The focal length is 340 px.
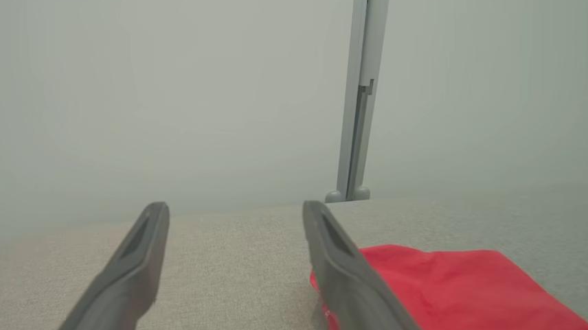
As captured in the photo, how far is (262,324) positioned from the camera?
293 mm

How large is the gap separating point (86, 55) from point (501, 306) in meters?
0.722

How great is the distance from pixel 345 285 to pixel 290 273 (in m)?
0.293

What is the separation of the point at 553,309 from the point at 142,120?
682 millimetres

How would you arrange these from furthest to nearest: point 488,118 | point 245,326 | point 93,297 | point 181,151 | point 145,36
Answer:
point 488,118 > point 181,151 > point 145,36 > point 245,326 > point 93,297

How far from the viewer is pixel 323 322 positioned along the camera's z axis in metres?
0.299

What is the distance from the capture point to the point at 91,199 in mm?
689

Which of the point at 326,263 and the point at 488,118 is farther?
the point at 488,118

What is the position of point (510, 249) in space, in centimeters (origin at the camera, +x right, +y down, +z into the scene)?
(25.4, 10.1, 42.8)

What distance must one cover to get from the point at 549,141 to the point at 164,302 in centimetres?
104.1

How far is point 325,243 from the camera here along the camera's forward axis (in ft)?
0.300

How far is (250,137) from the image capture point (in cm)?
75.0

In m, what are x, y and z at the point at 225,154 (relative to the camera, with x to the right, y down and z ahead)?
(-0.154, -0.025, 0.747)

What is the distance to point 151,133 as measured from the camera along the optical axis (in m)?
0.683

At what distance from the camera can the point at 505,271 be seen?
1.135 feet

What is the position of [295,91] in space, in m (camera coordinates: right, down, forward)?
(0.002, -0.159, 0.744)

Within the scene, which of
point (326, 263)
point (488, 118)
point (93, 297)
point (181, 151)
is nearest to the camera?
point (93, 297)

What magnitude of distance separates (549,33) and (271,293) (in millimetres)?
904

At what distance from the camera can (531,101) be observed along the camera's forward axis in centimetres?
90.6

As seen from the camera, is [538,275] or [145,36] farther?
[145,36]

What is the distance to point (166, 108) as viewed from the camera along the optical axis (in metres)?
0.676

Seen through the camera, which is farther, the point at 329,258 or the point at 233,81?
the point at 233,81

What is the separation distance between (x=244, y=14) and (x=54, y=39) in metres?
0.363
